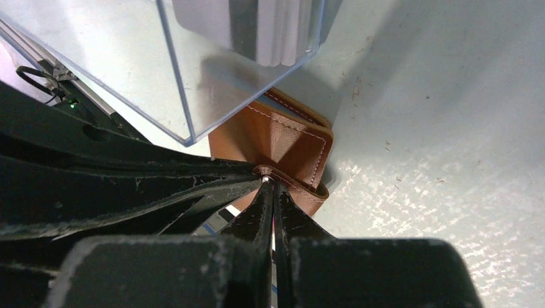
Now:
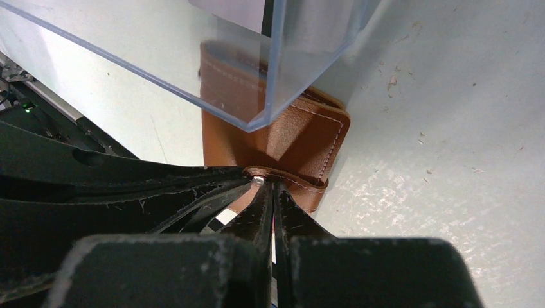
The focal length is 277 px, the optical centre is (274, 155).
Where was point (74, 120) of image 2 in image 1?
[109, 114]
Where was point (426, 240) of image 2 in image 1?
on the gripper
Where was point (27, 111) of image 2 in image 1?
[72, 107]
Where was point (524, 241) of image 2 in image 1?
[493, 253]
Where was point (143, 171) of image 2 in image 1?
moved
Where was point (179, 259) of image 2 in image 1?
on the gripper
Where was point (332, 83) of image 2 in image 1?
[305, 91]
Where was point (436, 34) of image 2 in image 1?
[387, 49]
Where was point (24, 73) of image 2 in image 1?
[69, 73]
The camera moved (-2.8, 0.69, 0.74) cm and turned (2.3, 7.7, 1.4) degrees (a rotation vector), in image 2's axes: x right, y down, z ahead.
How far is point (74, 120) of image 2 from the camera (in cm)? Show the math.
Match in image 1: (109, 114)
Lens distortion: small
With the camera's turn undone = (109, 114) rotated by (-2.3, -7.7, -1.4) degrees = (54, 127)
Shift in x = 54 − 74 = -20 px
Pixels from centre = 54 − 274 = -220 px
Depth = (focal length × move right − pixels from centre × move ahead) / shift = (277 × (-2.8) − (-220) × 0.74) / (-20) = (-775.6 − (-162.8)) / (-20) = -612.8 / (-20) = 30.6 cm
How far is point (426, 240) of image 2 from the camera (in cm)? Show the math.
Match in image 1: it moves with the camera, so can't triangulate
Depth ≈ 3.5 cm
